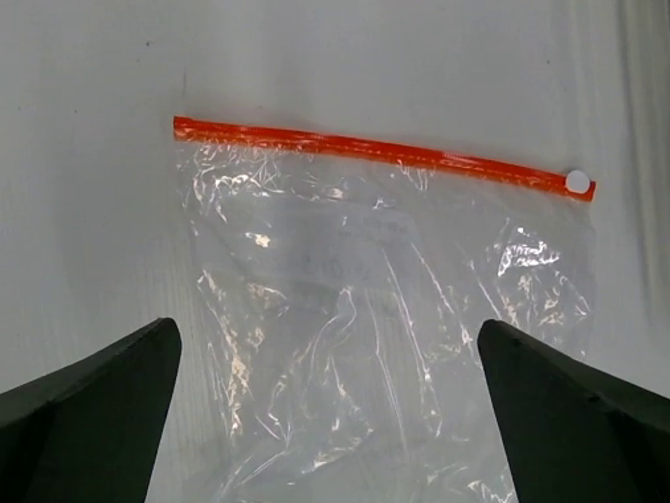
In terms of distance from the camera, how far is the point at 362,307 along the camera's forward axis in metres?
0.33

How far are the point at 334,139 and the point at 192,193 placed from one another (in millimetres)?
94

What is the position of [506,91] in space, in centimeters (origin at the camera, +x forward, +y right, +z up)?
(33.2, 11.0, 10.2)

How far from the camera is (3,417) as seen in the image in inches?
3.09

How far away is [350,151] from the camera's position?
0.33 m

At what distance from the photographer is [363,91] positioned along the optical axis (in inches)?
12.81

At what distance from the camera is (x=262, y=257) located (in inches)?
12.71

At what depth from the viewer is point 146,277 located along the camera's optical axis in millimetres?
318

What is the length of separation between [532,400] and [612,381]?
0.059 feet

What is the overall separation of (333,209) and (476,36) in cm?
14.3

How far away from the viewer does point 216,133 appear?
0.32 meters

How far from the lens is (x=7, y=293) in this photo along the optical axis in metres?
0.31

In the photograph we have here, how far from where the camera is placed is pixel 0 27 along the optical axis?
12.18 inches

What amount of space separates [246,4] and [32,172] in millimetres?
165

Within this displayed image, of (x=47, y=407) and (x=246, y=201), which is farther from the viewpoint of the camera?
(x=246, y=201)

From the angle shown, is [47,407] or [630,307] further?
[630,307]

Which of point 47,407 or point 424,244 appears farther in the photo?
point 424,244

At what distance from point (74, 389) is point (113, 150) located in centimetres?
25.5

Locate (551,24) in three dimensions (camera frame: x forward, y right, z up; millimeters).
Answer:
(333, 139, 146)

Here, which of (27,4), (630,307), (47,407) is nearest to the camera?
(47,407)

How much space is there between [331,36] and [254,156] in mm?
89

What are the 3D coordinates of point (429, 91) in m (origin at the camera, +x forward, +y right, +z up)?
(0.328, 0.060, 0.101)

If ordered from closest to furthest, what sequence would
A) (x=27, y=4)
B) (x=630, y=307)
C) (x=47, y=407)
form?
(x=47, y=407) < (x=27, y=4) < (x=630, y=307)
